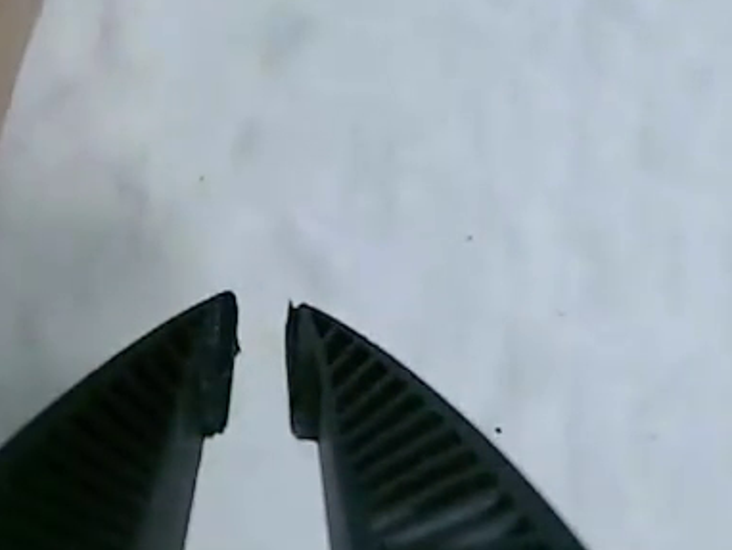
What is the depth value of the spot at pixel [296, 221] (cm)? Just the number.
16.6
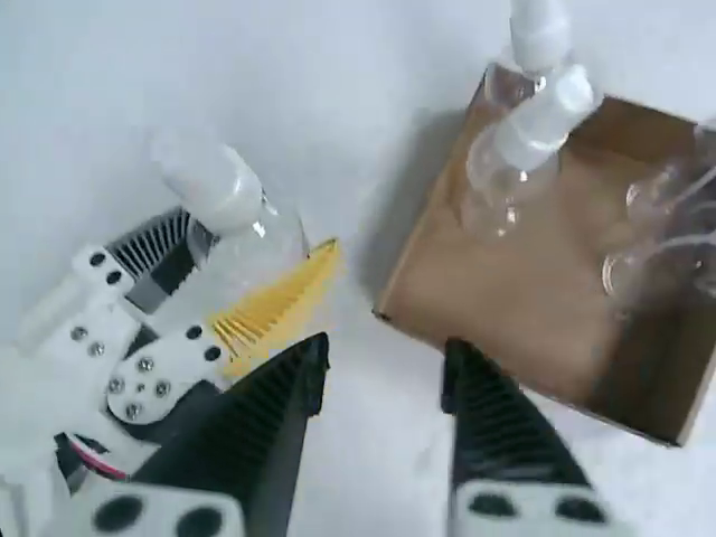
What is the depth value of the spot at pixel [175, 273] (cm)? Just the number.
18.9
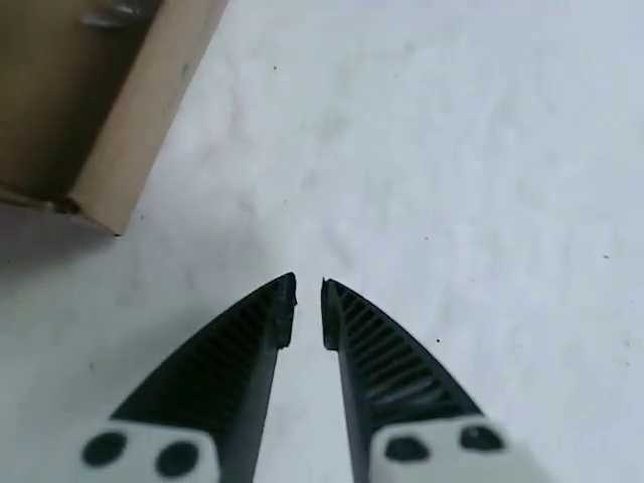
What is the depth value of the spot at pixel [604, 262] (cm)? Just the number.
20.0
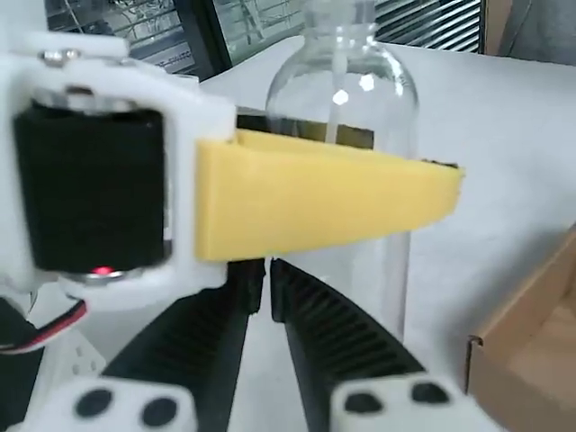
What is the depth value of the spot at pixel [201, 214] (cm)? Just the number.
8.0
